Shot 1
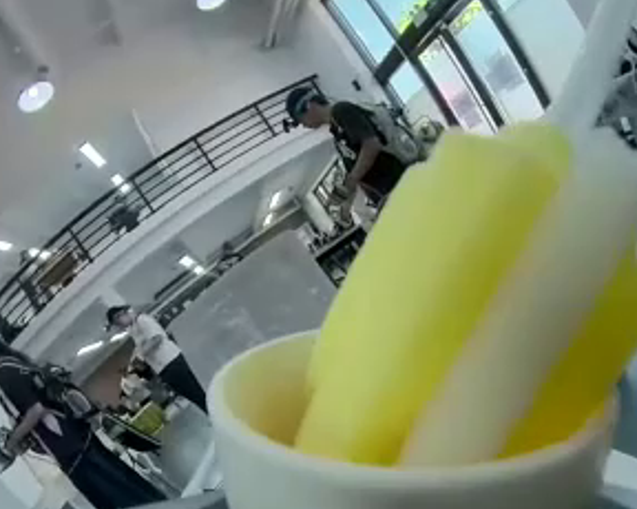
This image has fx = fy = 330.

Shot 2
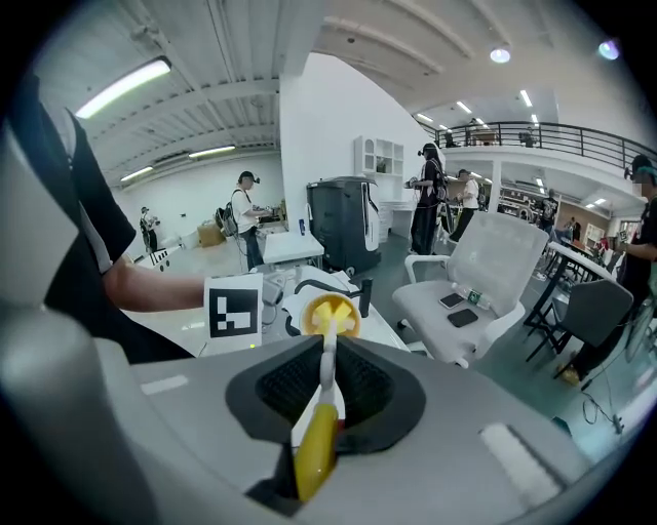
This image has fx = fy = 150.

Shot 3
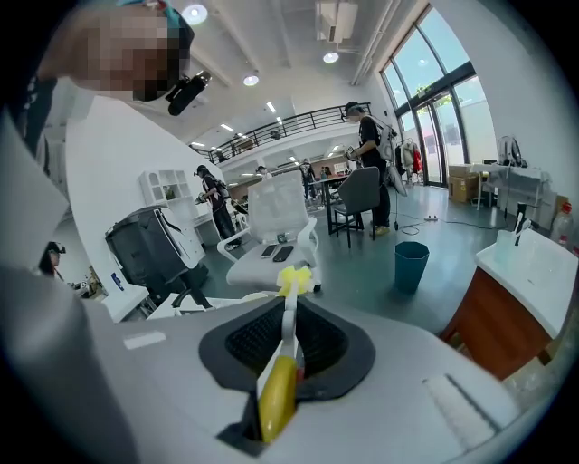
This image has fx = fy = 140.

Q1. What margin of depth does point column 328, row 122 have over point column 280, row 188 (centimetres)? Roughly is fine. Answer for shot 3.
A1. 364

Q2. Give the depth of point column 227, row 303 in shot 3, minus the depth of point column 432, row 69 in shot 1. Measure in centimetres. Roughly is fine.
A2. -402

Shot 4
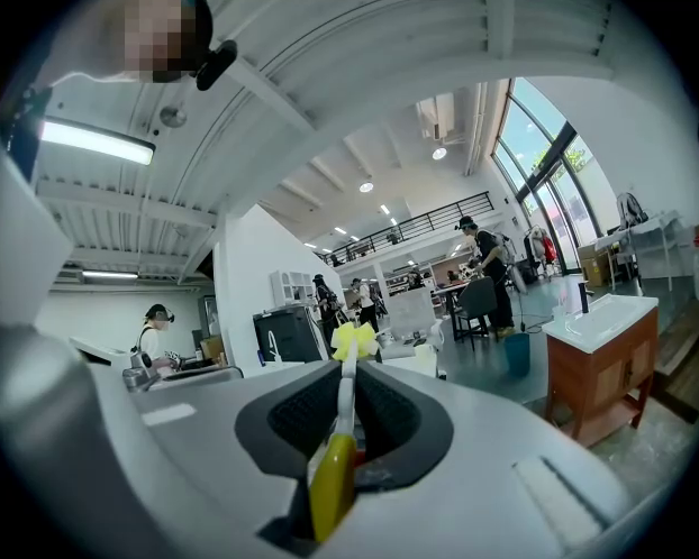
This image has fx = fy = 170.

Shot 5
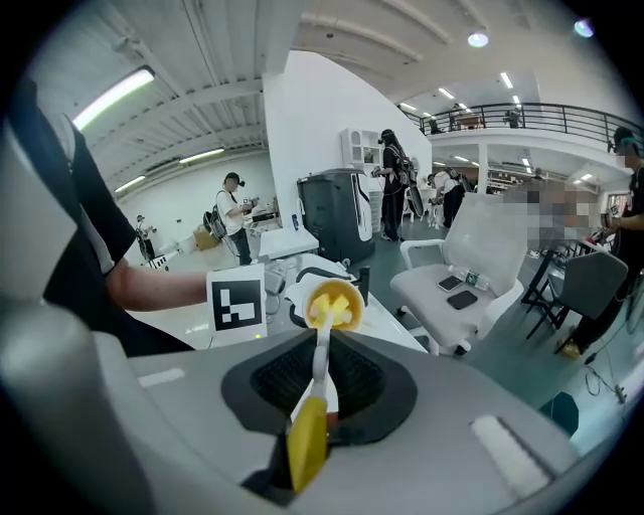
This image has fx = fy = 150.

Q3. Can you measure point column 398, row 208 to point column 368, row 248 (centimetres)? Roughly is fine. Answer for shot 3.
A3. 156

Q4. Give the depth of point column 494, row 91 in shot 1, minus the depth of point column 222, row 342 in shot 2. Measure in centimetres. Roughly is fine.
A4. 370

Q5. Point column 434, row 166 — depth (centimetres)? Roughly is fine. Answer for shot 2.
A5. 158

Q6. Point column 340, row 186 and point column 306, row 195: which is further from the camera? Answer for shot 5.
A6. point column 306, row 195

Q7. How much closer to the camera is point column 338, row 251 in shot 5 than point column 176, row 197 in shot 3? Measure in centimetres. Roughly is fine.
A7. 75

